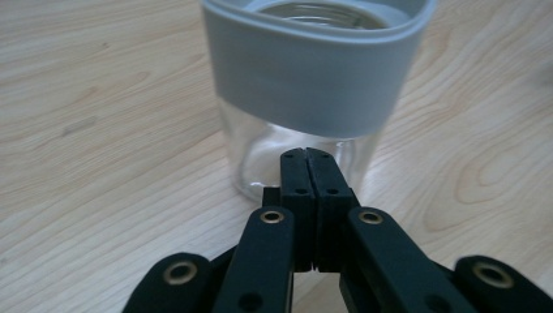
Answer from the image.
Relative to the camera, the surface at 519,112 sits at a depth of 219 mm.
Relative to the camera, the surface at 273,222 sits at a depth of 70 mm.
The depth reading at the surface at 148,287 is 53 mm.
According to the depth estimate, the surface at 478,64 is 261 mm from the camera.
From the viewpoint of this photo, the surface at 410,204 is 164 mm away.
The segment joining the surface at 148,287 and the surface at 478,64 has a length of 317 mm.
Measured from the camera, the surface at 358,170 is 178 mm away.
